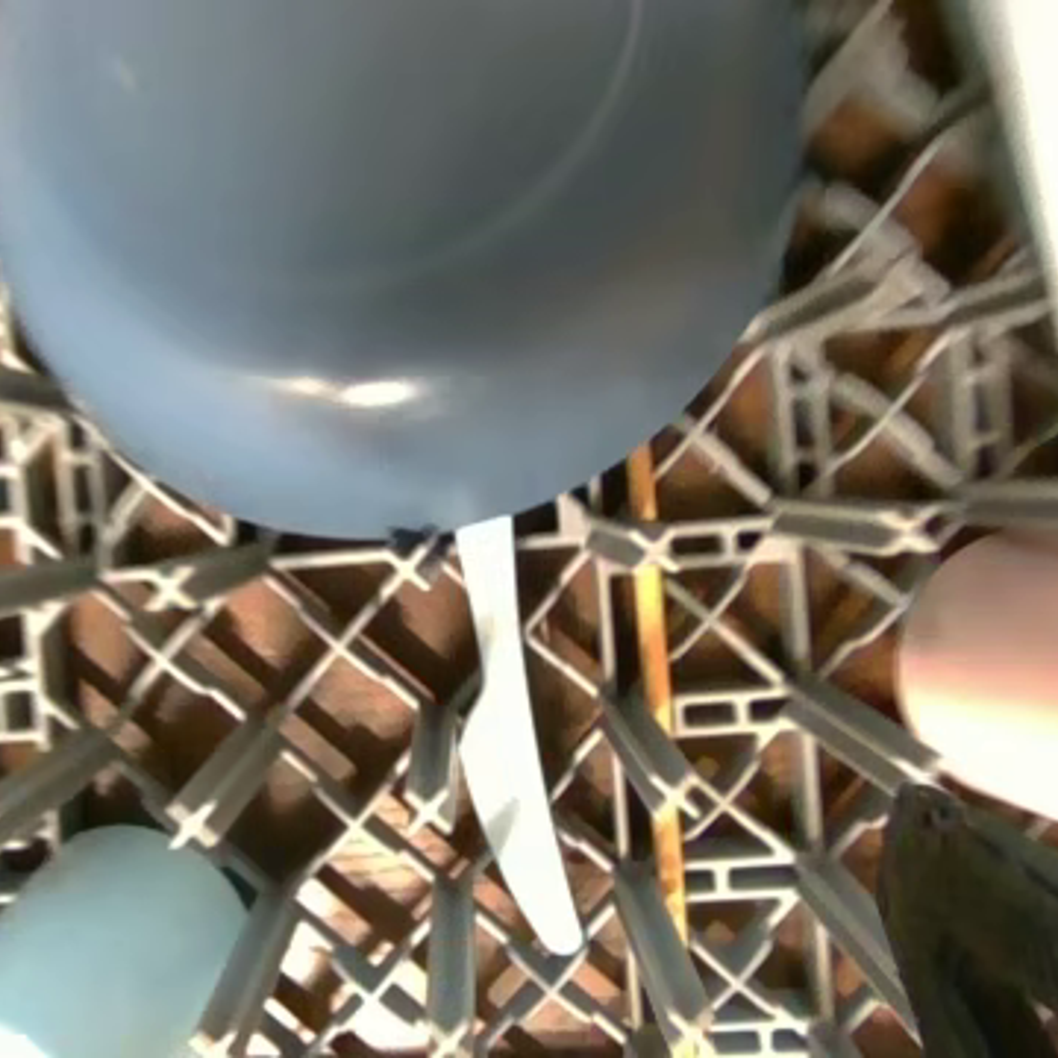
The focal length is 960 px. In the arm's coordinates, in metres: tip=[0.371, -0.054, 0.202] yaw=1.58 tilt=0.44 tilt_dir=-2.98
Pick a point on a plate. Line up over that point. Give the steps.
Plate: at (371, 239)
Spot straight below the gripper: (442, 644)
Offset right in the picture ≈ -0.012 m
Offset up in the picture ≈ 0.091 m
Picture right, in the arm's axes = (cos(yaw), sin(yaw)) = (cos(1.58), sin(1.58)) = (-0.009, 1.000)
Picture up, in the arm's axes = (-sin(yaw), cos(yaw)) = (-1.000, -0.009)
Move = offset right × picture right + offset up × picture up = -0.012 × (-0.009, 1.000) + 0.091 × (-1.000, -0.009) = (-0.091, -0.013) m
New position = tip + move = (0.371, -0.054) + (-0.091, -0.013) = (0.280, -0.067) m
Distance to move = √((-0.091)² + (-0.013)²) = 0.092 m
Already lined up (within 0.02 m)? 0.092 ≥ 0.02, so no
